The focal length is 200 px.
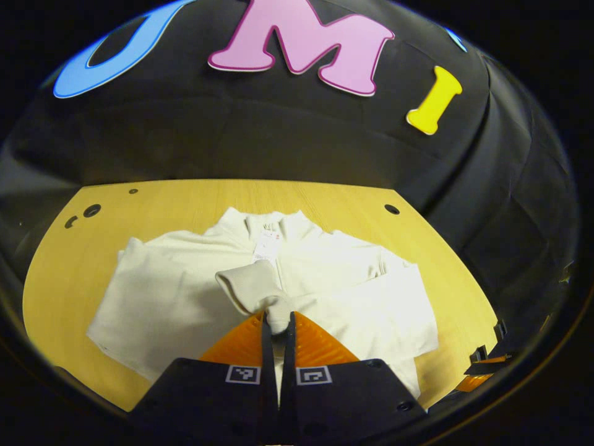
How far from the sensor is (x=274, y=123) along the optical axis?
0.370 metres

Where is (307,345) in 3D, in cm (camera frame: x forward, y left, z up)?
(8.7, -0.7, -7.4)

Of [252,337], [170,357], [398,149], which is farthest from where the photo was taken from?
[398,149]

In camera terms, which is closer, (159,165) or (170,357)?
(170,357)

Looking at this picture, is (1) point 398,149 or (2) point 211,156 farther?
(1) point 398,149

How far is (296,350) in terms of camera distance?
8.3 centimetres

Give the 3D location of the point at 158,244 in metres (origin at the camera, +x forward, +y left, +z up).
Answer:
(0.274, 0.233, -0.040)

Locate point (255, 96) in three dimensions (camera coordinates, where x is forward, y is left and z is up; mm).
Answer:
(305, 73, 278)

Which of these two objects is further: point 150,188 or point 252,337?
point 150,188

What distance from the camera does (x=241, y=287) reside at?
0.154 m

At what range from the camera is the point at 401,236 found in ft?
1.546

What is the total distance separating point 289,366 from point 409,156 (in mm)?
673

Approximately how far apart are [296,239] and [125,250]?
0.990 ft

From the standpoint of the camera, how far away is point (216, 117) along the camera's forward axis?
0.322 m

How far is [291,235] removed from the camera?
363 millimetres

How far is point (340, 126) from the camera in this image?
40.7 cm

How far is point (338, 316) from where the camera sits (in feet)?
0.798

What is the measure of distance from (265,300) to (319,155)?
0.432 m

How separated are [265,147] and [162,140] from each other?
0.240 metres

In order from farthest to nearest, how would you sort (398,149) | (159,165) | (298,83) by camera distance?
(398,149), (159,165), (298,83)

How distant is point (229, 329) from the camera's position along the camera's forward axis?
0.199 meters

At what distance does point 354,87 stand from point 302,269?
0.427 metres

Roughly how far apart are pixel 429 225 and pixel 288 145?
52.8 centimetres
